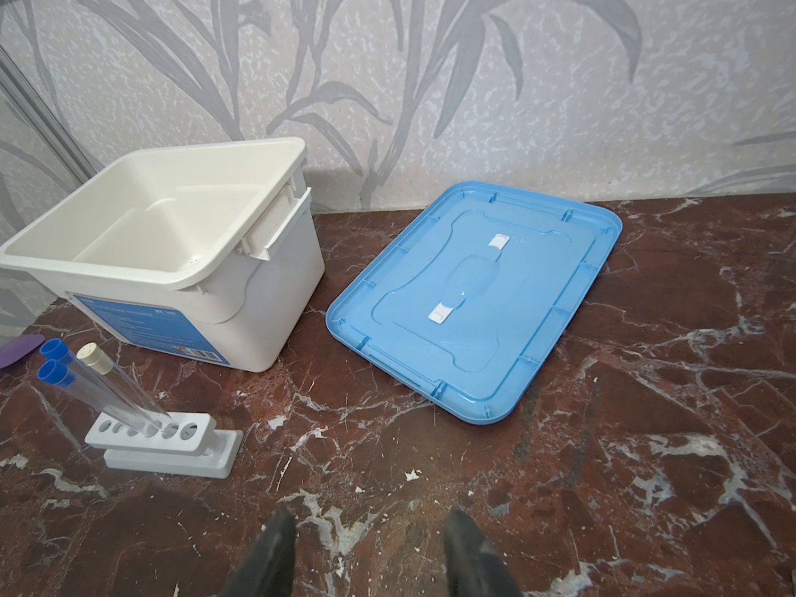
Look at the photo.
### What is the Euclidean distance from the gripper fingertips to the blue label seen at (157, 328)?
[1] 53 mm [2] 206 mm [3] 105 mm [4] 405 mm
[4] 405 mm

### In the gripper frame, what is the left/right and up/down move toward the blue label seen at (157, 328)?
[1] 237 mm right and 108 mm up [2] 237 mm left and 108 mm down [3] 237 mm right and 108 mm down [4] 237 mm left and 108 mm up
[2] 237 mm left and 108 mm down

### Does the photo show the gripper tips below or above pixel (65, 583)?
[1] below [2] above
[2] above

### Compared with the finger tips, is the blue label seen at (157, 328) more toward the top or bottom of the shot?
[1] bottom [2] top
[2] top

